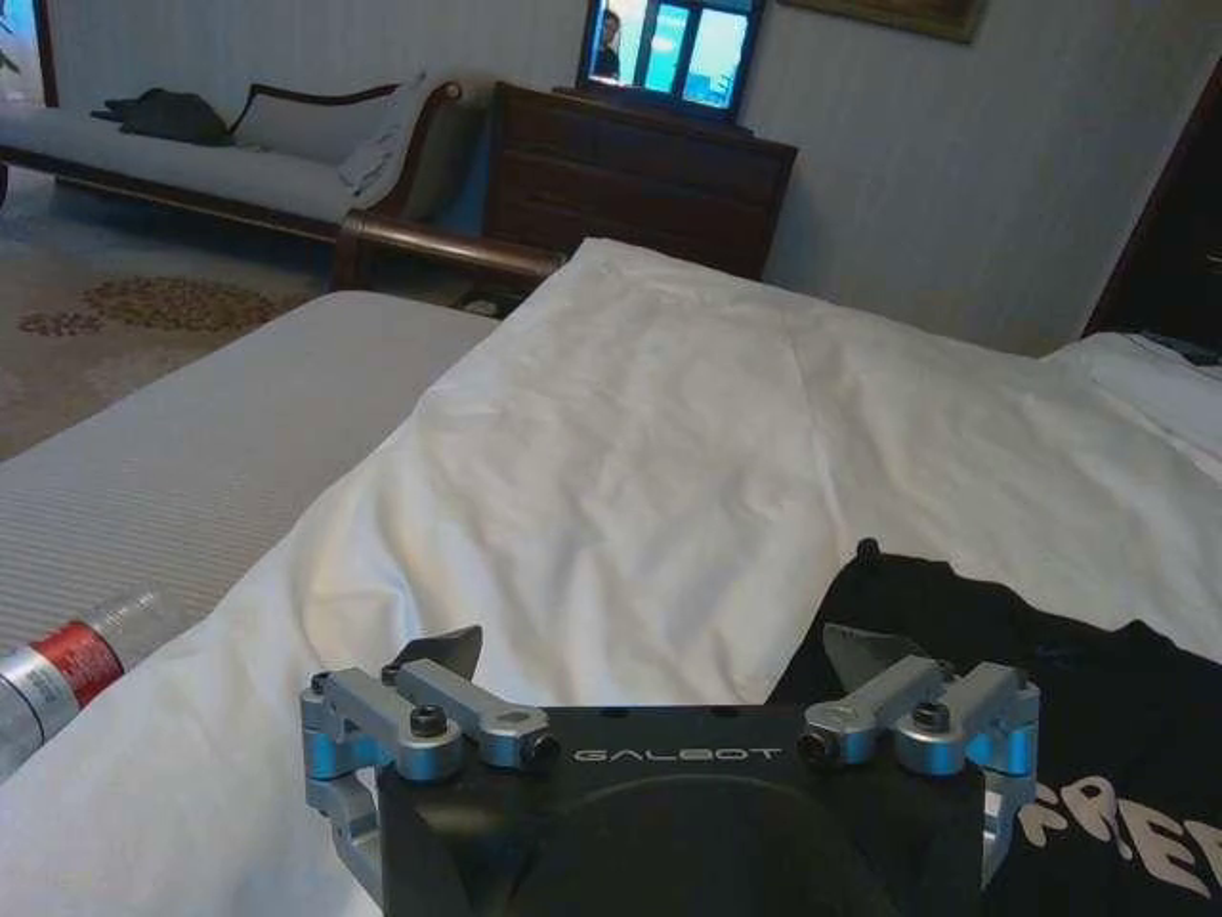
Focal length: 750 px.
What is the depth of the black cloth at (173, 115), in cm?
299.4
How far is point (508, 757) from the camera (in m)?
0.135
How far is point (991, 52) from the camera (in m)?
2.958
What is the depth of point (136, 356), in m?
2.092
